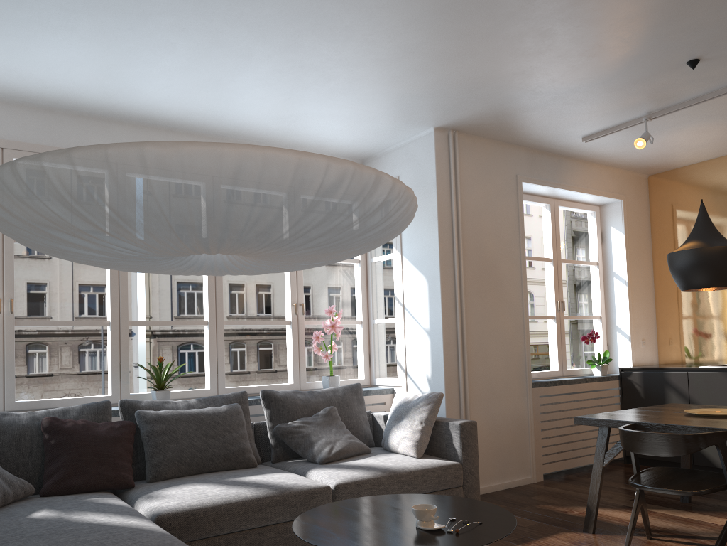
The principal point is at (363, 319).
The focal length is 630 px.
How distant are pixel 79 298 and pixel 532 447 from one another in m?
55.3

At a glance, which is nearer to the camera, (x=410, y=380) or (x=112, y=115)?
(x=112, y=115)

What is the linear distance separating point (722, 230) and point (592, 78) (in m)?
2.66

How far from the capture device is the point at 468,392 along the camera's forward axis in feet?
15.5

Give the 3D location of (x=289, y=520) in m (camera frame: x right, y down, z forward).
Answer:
(-0.38, 1.04, 3.25)

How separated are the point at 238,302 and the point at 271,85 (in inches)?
2004

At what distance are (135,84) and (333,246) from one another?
2.48m

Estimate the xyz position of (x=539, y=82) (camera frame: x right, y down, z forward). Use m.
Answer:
(1.12, -1.51, 4.01)

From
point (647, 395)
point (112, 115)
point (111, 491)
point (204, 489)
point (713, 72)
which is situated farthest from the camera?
point (647, 395)

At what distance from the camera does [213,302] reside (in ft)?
15.3

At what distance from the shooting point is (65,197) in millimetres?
1625

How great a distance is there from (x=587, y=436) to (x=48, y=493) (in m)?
4.29

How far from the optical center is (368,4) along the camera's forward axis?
9.96 ft

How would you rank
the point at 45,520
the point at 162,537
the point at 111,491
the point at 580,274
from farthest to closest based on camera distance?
the point at 580,274
the point at 111,491
the point at 45,520
the point at 162,537

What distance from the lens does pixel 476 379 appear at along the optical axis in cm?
484

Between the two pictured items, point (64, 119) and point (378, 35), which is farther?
point (64, 119)

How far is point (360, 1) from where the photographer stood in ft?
9.85

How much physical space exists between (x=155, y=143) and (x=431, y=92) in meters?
2.93

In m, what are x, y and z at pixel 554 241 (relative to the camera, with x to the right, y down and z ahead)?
(1.78, -0.73, 5.83)

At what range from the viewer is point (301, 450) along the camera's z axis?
3967 millimetres

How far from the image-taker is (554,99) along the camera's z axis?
14.1 ft

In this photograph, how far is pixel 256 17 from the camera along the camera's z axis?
3115 mm

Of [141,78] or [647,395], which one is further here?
[647,395]
